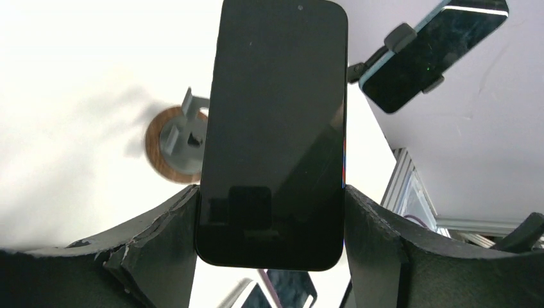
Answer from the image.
The phone near 272,129 and pixel 383,230 sit about 8 cm from each other.
The real-world distance between pixel 133,242 and pixel 51,203 is approximately 24 cm.
The phone near 272,129 is at a depth of 14 cm.
Pixel 51,203 and pixel 283,129 differ in depth, and the closer of them is pixel 283,129.
Measured from the camera, pixel 250,77 is 15 cm away.
Of the two, pixel 383,230 and pixel 495,96, the one nearest the camera is pixel 383,230.
